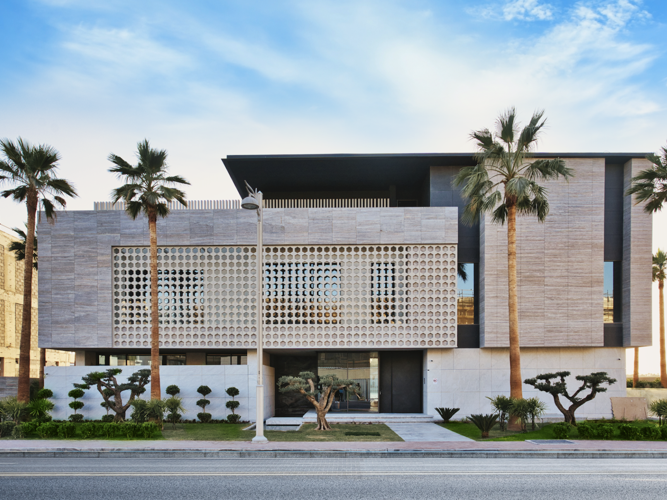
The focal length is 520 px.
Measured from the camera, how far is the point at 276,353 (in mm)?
29383

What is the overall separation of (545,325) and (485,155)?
1000cm

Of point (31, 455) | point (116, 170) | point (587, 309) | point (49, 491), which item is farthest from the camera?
point (587, 309)

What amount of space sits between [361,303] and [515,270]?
855 cm

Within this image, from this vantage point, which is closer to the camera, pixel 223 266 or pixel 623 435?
pixel 623 435

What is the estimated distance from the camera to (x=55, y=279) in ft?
84.2

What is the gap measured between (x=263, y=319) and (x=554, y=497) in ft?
61.4

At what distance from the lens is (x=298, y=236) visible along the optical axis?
25637 millimetres

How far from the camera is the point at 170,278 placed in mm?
25960

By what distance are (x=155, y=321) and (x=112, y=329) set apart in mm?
6413

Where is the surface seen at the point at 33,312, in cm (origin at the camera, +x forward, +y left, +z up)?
(5974, 3354, -700)

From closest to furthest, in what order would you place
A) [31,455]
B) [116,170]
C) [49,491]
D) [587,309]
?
[49,491] → [31,455] → [116,170] → [587,309]

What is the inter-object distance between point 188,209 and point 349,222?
796 centimetres

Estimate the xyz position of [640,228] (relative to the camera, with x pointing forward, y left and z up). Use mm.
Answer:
(25027, -15183, 1062)

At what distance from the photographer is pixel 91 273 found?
25.7m

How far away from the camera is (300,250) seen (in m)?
25.8

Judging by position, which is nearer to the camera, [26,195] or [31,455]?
[31,455]

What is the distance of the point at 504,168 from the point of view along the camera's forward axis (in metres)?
24.2

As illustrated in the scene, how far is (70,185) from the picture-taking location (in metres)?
21.9

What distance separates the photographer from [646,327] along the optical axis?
24.7 meters

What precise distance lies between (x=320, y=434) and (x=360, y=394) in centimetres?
923

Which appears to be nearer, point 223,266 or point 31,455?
point 31,455

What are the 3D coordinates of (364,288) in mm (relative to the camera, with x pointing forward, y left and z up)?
(25597, -1541, -1883)
